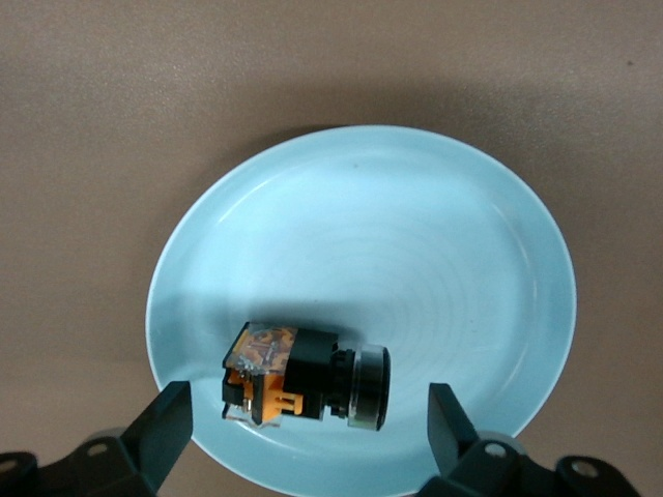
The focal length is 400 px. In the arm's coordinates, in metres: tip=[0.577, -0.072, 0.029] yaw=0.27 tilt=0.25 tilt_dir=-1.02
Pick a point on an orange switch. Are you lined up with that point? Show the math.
Orange switch: at (307, 376)
Where the gripper would land: (309, 404)
Error right in the image ≈ -0.001 m
Error up in the image ≈ 0.013 m
Image right, in the arm's axes = (cos(yaw), sin(yaw)) = (cos(0.27), sin(0.27)) = (0.964, 0.267)
Image up, in the arm's axes = (-sin(yaw), cos(yaw)) = (-0.267, 0.964)
Move = error right × image right + error up × image up = -0.001 × (0.964, 0.267) + 0.013 × (-0.267, 0.964) = (-0.004, 0.012) m
New position = tip + move = (0.577, -0.072) + (-0.004, 0.012) = (0.573, -0.060) m
Length of the move = √((-0.004)² + 0.012²) = 0.013 m
Lined up (within 0.02 m)? 0.013 < 0.02, so yes
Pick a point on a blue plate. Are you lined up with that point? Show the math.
Blue plate: at (414, 238)
Where the gripper would land: (309, 404)
Error right in the image ≈ 0.050 m
Error up in the image ≈ 0.060 m
Image right, in the arm's axes = (cos(yaw), sin(yaw)) = (cos(0.27), sin(0.27)) = (0.964, 0.267)
Image up, in the arm's axes = (-sin(yaw), cos(yaw)) = (-0.267, 0.964)
Move = error right × image right + error up × image up = 0.050 × (0.964, 0.267) + 0.060 × (-0.267, 0.964) = (0.032, 0.071) m
New position = tip + move = (0.577, -0.072) + (0.032, 0.071) = (0.609, -0.001) m
Length of the move = √(0.032² + 0.071²) = 0.078 m
Lined up (within 0.02 m)? 0.078 ≥ 0.02, so no
